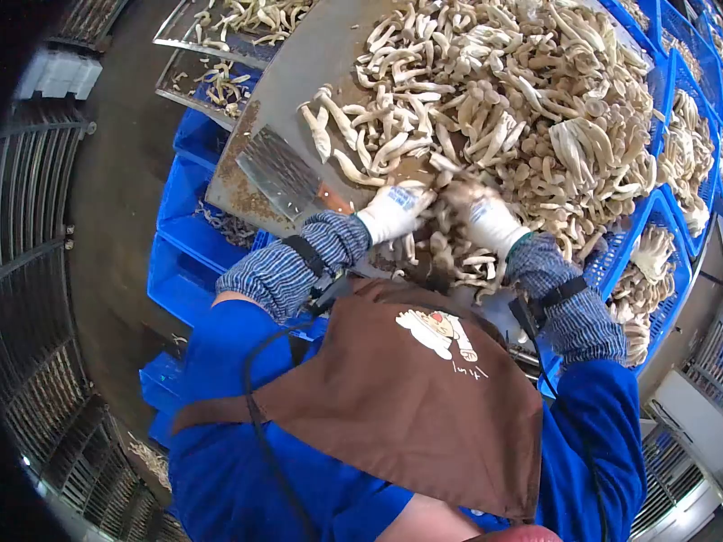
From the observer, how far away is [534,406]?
20.4 cm

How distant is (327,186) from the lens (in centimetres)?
50.4

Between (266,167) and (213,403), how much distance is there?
450mm

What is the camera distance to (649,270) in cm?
39.1

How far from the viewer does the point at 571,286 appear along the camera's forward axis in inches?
12.04

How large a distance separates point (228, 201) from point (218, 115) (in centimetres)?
42.4

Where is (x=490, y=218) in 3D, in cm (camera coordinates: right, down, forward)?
(21.0, -8.6, 41.2)

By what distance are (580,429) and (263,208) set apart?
634mm

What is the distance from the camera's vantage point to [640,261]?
0.415 metres

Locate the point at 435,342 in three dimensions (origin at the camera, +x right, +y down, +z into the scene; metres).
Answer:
(0.083, 0.082, 0.300)

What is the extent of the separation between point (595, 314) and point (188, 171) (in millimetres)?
1469

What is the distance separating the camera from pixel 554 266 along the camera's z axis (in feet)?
1.083

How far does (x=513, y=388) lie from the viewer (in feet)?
0.749

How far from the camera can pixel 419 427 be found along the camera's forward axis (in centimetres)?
18.5

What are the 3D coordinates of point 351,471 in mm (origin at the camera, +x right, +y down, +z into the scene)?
(-12, 133, 149)

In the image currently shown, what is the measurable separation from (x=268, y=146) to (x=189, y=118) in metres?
0.765

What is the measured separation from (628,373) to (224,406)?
43.6cm

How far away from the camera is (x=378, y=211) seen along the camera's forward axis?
1.469 ft
